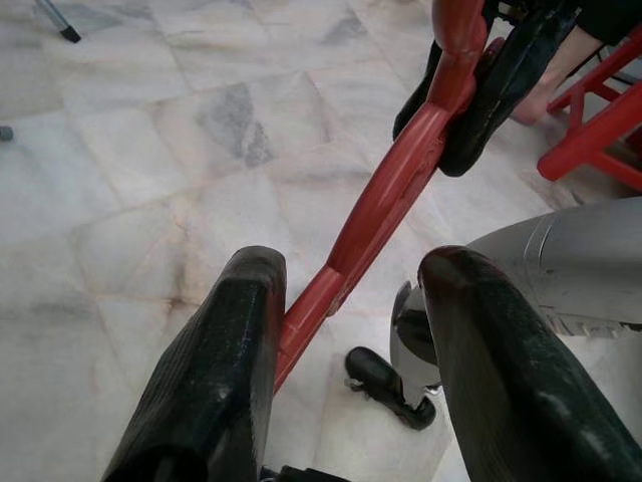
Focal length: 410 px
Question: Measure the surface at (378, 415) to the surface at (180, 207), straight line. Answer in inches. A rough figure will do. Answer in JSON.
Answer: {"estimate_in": 22}

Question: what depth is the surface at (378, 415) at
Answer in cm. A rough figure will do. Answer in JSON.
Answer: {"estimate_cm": 74}

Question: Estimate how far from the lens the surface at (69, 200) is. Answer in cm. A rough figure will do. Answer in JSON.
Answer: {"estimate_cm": 81}

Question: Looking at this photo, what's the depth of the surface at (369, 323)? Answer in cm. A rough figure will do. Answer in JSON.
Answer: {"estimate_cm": 81}

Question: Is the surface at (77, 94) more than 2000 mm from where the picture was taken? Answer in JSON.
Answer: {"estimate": false}

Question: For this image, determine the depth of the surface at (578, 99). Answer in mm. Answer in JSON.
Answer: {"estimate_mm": 1215}

